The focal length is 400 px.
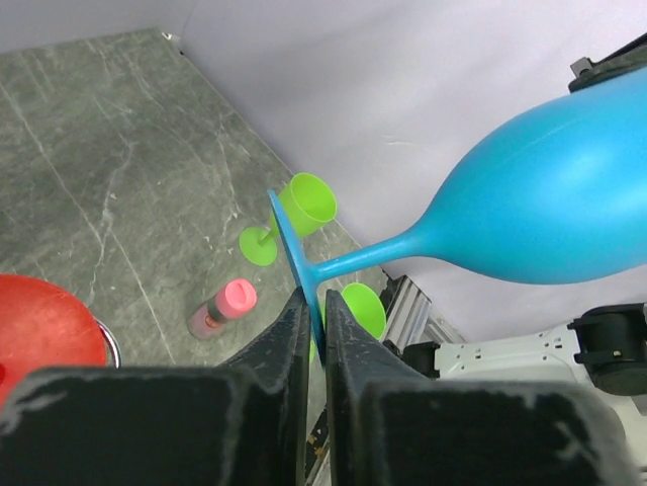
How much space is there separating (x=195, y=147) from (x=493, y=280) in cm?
64.9

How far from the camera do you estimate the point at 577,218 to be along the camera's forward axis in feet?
0.431

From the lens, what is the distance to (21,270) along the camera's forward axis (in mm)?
454

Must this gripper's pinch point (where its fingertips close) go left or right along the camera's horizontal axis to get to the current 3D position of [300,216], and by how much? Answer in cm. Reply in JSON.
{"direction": "left", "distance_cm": 3.2}

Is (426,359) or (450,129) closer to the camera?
(426,359)

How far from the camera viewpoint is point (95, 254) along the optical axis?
513 mm

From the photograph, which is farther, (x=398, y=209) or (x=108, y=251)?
(x=398, y=209)

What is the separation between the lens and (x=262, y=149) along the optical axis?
2.659ft

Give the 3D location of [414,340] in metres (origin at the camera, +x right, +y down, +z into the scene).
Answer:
(0.194, 0.199, 0.831)

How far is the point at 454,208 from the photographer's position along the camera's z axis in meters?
0.152

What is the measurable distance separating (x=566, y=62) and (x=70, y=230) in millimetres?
730

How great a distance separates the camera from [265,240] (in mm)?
693

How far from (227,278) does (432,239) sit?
0.504 metres

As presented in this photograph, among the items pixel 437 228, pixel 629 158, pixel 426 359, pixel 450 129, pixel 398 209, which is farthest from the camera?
pixel 398 209

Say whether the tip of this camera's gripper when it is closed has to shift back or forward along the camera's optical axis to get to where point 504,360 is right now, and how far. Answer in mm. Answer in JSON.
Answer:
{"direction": "forward", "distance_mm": 380}

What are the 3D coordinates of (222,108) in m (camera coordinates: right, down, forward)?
(-0.200, -0.274, 0.791)

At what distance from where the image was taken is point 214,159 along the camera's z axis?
2.355 ft

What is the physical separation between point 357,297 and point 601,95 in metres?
0.451

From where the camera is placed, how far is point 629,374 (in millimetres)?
439

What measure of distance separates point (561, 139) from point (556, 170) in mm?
12

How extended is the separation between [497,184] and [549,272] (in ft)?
0.126

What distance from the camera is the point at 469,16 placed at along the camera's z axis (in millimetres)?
594

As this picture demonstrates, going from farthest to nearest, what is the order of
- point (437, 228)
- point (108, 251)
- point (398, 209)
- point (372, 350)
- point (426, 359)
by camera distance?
point (398, 209) > point (426, 359) > point (108, 251) > point (437, 228) > point (372, 350)

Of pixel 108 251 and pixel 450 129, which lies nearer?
pixel 108 251

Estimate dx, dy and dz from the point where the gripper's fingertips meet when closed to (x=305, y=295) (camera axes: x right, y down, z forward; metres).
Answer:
(-0.007, -0.003, -0.020)

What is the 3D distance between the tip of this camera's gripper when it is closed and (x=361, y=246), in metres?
0.767

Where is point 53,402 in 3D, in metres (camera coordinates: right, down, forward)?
(-0.022, 0.013, 0.032)
